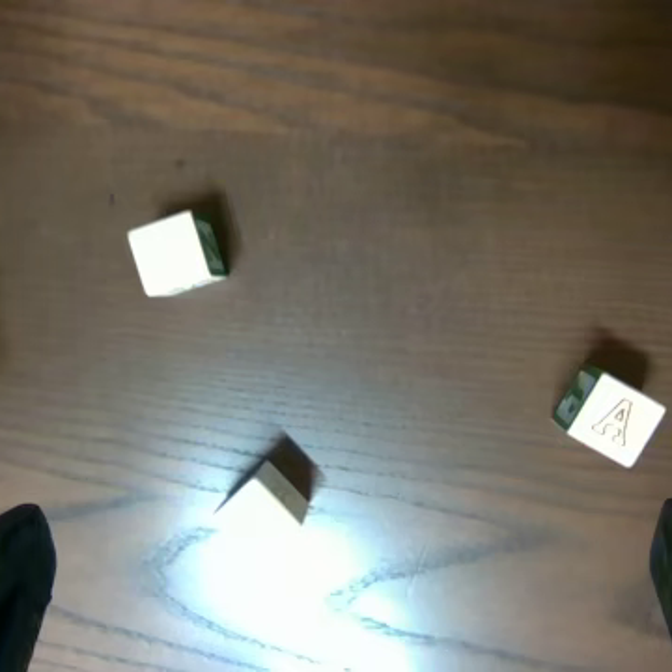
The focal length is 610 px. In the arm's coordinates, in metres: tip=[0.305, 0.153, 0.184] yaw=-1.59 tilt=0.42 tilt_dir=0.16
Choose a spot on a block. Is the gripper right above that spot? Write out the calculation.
Block: pixel (609, 417)
Going straight down, the gripper lands at: (374, 400)
Offset right in the image: about 0.098 m
Offset up in the image: about -0.001 m
Image right, in the arm's axes = (cos(yaw), sin(yaw)) = (cos(-1.59), sin(-1.59)) = (-0.019, -1.000)
Image up, in the arm's axes = (-sin(yaw), cos(yaw)) = (1.000, -0.019)
Move = offset right * image right + offset up * image up = 0.098 * (-0.019, -1.000) + (-0.001) * (1.000, -0.019) = (-0.003, -0.098) m
New position = tip + move = (0.305, 0.153) + (-0.003, -0.098) = (0.302, 0.055) m
Distance to move = sqrt((-0.003)^2 + (-0.098)^2) = 0.098 m
Lined up (within 0.02 m)? 0.098 >= 0.02, so no
